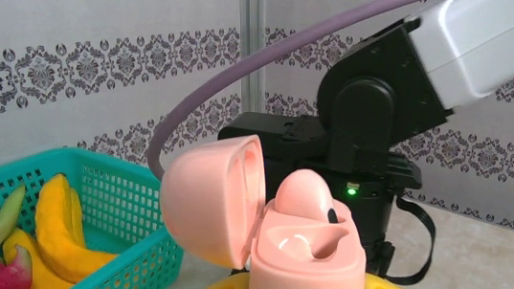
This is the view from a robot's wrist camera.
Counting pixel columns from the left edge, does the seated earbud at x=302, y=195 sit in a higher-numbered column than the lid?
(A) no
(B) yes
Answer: B
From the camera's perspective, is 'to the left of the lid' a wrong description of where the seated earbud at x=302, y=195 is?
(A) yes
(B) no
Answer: A
